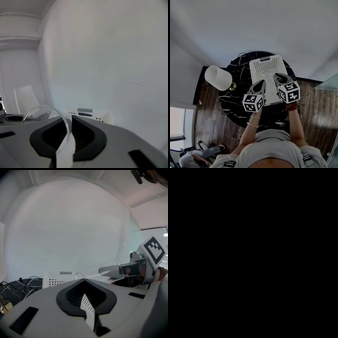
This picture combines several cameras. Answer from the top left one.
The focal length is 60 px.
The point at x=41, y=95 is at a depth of 1.323 m.
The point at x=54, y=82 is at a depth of 0.860 m.
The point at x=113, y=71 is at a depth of 0.382 m.
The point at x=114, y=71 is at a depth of 0.378 m.
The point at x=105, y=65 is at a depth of 0.404 m.
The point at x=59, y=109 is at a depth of 0.939 m.
